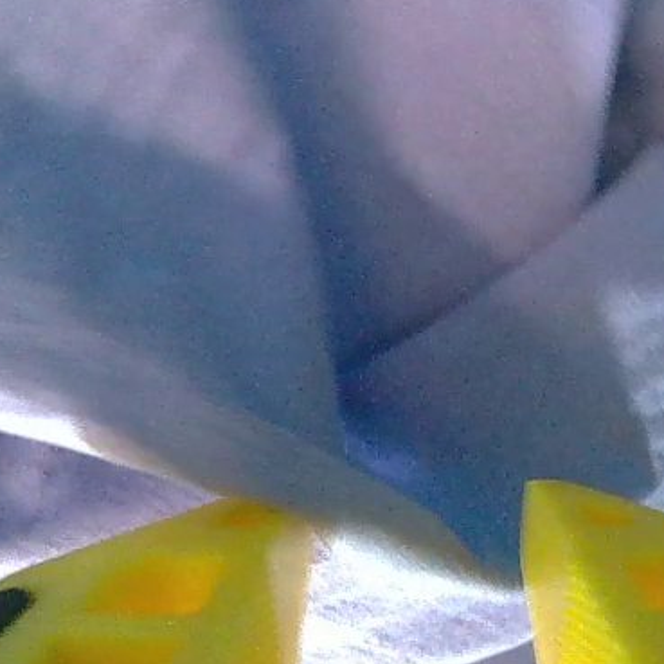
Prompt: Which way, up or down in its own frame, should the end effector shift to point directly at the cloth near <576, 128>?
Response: up

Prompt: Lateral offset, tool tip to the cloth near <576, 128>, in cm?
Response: right: 3

